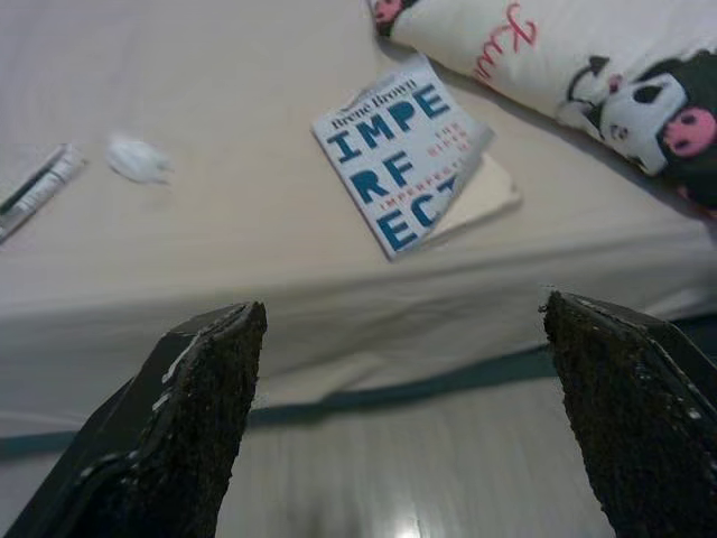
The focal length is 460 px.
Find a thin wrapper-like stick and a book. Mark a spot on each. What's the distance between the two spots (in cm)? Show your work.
Thin wrapper-like stick: at (39, 185), depth ≈ 52.6 cm
Book: at (408, 151), depth ≈ 50.0 cm
Offset in the image plane ≈ 42.4 cm
Depth offset = 52.6 - 50.0 = 2.6 cm
Straight-line distance = √(offset in the image plane² + depth offset²) = √(42.4² + 2.6²) = 42.5 cm
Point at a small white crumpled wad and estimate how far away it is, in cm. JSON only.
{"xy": [139, 160], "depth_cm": 54.1}
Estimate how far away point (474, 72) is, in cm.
51.5
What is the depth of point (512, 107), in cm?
52.5
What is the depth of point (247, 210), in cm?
49.8
